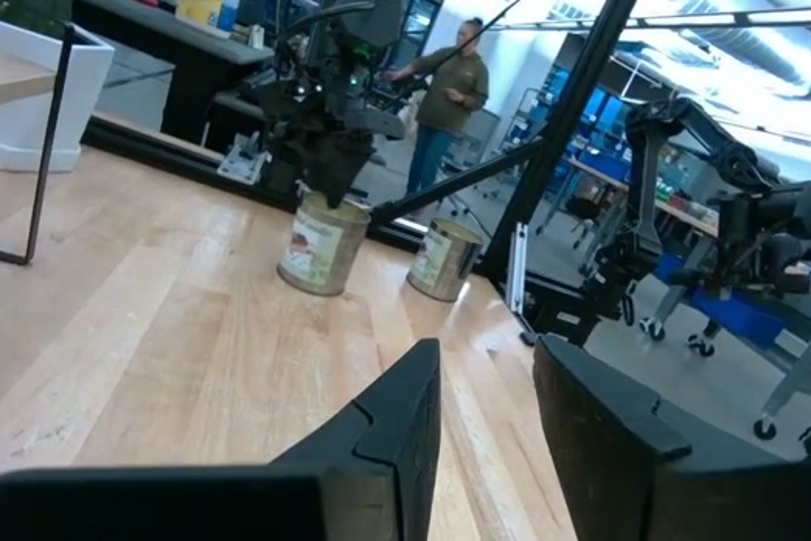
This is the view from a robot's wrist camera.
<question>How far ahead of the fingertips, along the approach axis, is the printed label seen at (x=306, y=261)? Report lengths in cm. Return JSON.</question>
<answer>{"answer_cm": 39.3}</answer>
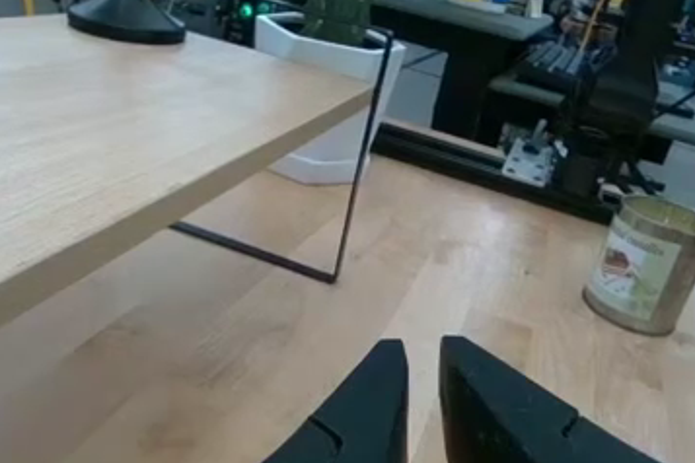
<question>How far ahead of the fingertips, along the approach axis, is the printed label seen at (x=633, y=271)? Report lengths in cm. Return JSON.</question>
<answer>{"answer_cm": 34.9}</answer>
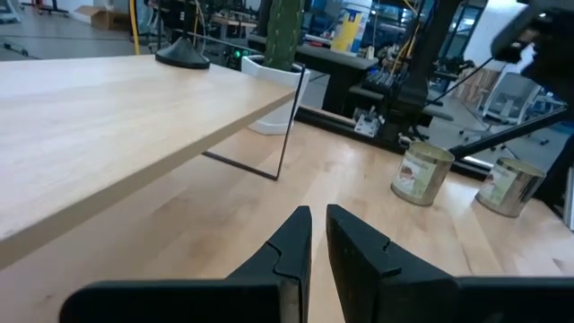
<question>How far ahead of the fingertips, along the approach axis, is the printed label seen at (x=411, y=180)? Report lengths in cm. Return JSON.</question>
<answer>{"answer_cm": 35.1}</answer>
